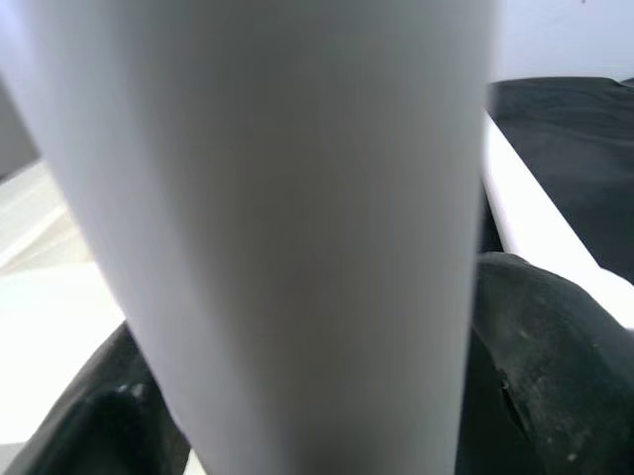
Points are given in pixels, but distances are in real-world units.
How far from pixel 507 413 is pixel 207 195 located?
0.056 metres

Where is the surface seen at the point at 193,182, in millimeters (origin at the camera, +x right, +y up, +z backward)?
(-13, 5, -43)

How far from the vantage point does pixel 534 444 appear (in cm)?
5.9

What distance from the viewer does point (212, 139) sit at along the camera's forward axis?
0.135 ft

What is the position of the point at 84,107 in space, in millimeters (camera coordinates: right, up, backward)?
(-27, 14, -46)

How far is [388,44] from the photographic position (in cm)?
4.2

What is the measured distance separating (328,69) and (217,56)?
11 millimetres

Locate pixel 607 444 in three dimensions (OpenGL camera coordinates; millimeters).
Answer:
(37, -27, -51)

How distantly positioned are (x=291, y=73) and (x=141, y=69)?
0.016 meters

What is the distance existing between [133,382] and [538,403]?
0.057 meters

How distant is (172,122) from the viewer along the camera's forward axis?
0.042 meters

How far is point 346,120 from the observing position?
0.136 feet

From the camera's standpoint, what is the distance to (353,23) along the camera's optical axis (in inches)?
1.56

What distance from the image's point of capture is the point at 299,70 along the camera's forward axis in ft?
0.128

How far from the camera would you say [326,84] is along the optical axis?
0.040 meters

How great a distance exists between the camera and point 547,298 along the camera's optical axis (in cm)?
6.0

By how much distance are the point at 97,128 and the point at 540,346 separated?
0.216 feet

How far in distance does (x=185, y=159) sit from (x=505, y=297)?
0.053 meters
